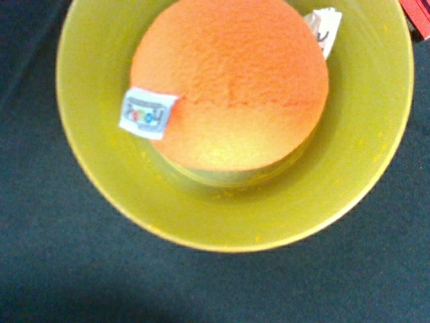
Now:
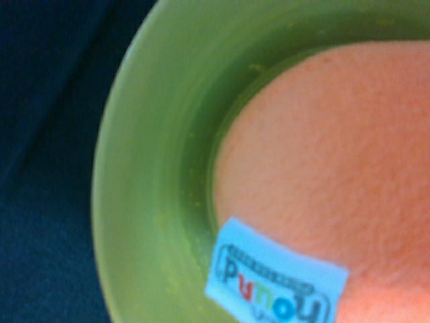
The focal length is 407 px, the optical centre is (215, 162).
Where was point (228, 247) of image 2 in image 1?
[128, 98]
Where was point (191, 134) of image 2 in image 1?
[128, 60]
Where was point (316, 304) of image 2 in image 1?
[161, 111]
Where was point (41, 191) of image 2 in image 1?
[33, 101]
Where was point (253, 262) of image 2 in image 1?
[138, 101]
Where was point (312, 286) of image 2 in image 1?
[160, 104]
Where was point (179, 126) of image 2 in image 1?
[117, 51]
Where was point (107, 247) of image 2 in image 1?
[65, 101]
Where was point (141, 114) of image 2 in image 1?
[86, 34]
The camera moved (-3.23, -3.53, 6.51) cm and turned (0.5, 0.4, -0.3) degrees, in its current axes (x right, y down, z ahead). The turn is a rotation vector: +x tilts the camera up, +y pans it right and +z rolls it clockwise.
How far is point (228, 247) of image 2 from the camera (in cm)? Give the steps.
In image 1: (128, 98)
Lens distortion: small
With the camera's turn undone = (128, 98) rotated by (-0.5, -0.4, 0.3) degrees = (125, 101)
Disparity in y = 101 - 247 = -146 px
Pixels from centre = 101 - 162 = -61 px
Depth = (focal length * move down - pixels from centre * move ahead) / disparity = (407 * (-3.53) - (-61) * 6.51) / (-146) = (-1436.71 - (-397.11)) / (-146) = -1039.6 / (-146) = 7.1 cm
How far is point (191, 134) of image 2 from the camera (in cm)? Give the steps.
In image 1: (128, 60)
Lens distortion: small
With the camera's turn undone = (128, 60) rotated by (-0.5, -0.4, 0.3) degrees = (126, 63)
Disparity in y = 63 - 134 = -71 px
Pixels from centre = 63 - 162 = -99 px
Depth = (focal length * move down - pixels from centre * move ahead) / disparity = (407 * (-3.53) - (-99) * 6.51) / (-71) = (-1436.71 - (-644.49)) / (-71) = -792.22 / (-71) = 11.2 cm
